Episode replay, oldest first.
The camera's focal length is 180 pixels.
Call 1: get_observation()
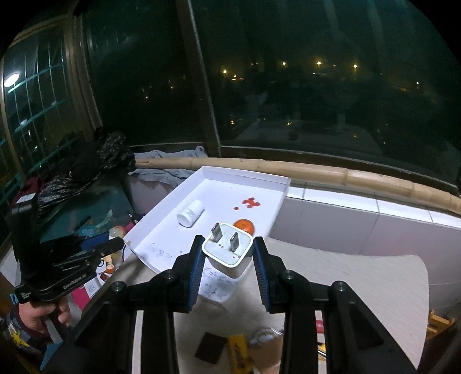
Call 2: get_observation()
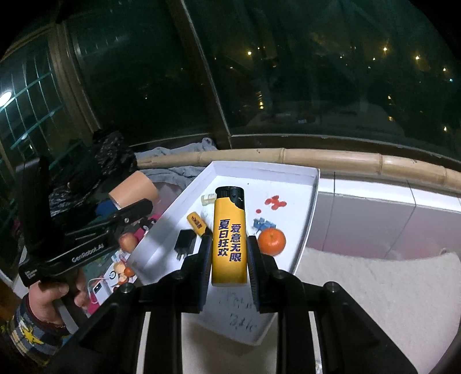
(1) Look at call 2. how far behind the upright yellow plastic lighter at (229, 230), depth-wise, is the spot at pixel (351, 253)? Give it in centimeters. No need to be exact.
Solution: 24 cm
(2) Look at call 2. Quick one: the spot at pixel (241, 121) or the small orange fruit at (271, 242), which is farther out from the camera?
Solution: the spot at pixel (241, 121)
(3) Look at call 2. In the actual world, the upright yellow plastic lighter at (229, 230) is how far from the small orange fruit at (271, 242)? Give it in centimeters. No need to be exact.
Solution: 13 cm
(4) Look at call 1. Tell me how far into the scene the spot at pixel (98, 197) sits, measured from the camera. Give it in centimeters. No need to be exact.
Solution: 61 cm
